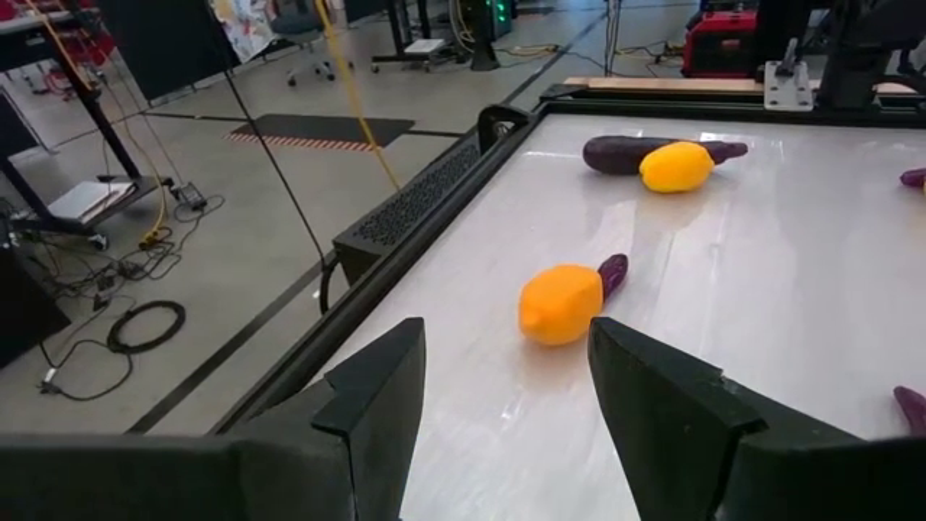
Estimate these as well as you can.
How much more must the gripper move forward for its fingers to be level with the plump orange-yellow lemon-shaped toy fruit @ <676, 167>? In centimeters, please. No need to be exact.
37
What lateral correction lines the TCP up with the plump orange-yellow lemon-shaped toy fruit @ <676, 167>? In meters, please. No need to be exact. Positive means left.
-0.20
